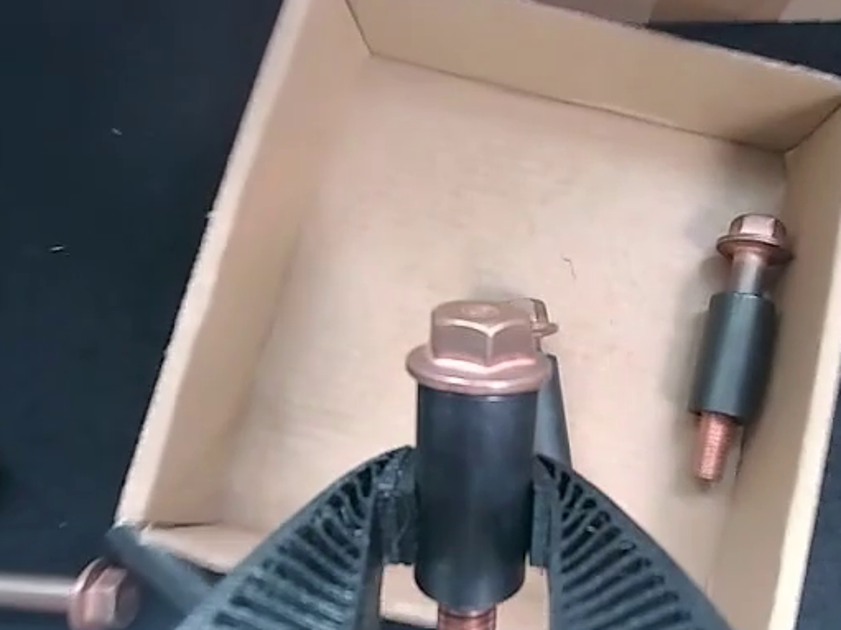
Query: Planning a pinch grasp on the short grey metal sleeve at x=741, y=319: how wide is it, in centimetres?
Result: Maybe 1.8 cm.
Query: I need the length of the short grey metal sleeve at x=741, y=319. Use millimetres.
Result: My estimate is 33 mm.
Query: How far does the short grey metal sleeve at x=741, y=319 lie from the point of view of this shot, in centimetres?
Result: 20.1 cm or so.
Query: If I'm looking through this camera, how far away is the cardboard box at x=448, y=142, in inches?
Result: That's 9.0 in.
